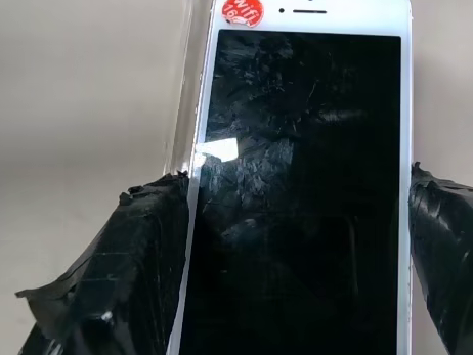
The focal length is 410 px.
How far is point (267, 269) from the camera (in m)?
0.092
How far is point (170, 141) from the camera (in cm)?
12.9
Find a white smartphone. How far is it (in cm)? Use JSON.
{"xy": [293, 316], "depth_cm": 9.0}
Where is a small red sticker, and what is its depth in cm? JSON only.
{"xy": [243, 9], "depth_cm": 11.1}
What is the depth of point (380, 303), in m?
0.090
